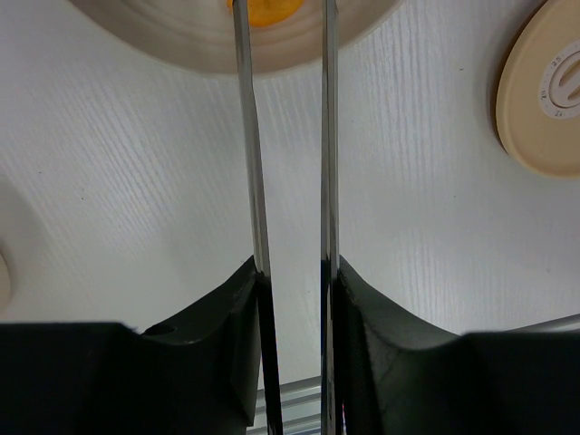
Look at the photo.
### What's the spatial distance between the spot at pixel [234, 17] and the spot at pixel [374, 111]? (in inches) No need to be exact.
4 in

### Looking at this photo, what's the depth of the spot at pixel [158, 260]? (in inches) No need to be exact.
10 in

### Does the spot at pixel [234, 17] or the spot at pixel [263, 102] sit farther from the camera?
the spot at pixel [263, 102]

### If I'm looking through this camera, how far away is the spot at pixel [374, 111]? (in inches) No need to be exact.
8 in

### i need the depth for the spot at pixel [260, 178]
(in inches) No need to be exact.
9 in

